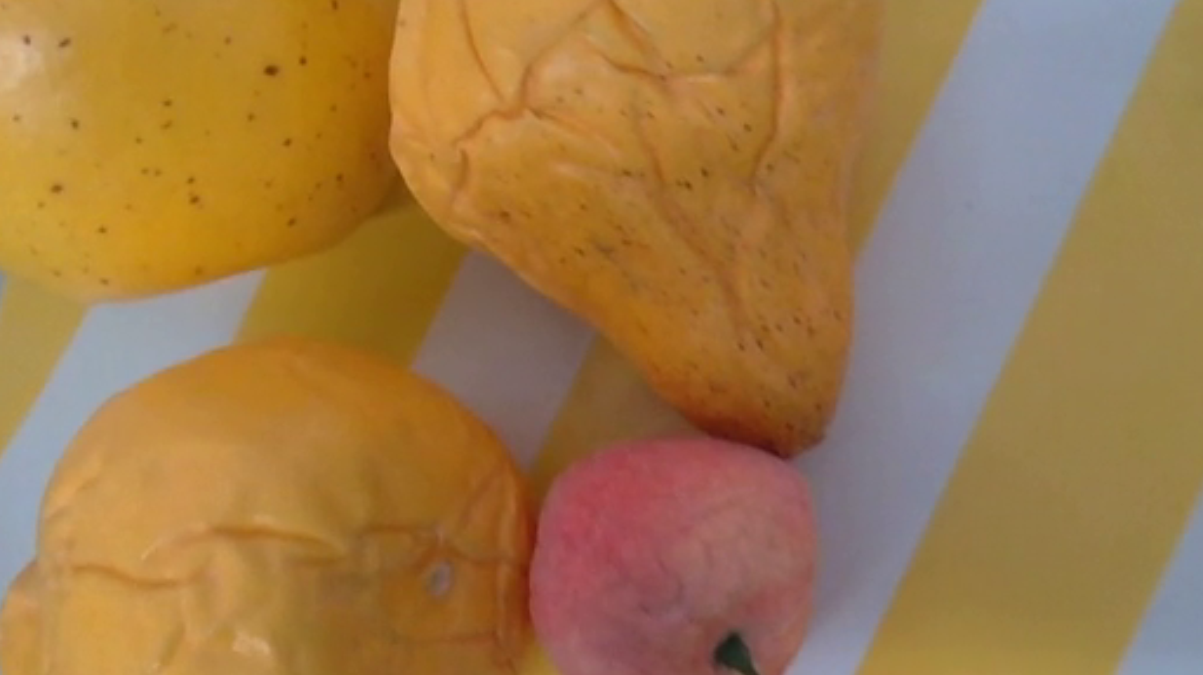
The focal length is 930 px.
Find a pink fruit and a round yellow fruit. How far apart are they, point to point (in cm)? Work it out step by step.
Pink fruit: pixel (674, 577), depth ≈ 11.6 cm
Round yellow fruit: pixel (144, 59), depth ≈ 10.9 cm
Difference in the image plane ≈ 8.8 cm
Depth difference = 11.6 − 10.9 = 0.7 cm
Total distance = √(difference in the image plane² + depth difference²) = √(8.8² + 0.7²) = 8.8 cm
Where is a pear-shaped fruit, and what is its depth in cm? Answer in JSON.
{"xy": [639, 154], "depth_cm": 10.7}
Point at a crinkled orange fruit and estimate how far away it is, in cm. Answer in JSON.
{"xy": [262, 577], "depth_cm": 10.0}
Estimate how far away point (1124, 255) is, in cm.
14.7
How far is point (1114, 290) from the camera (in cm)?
14.7
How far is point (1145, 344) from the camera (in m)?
0.14
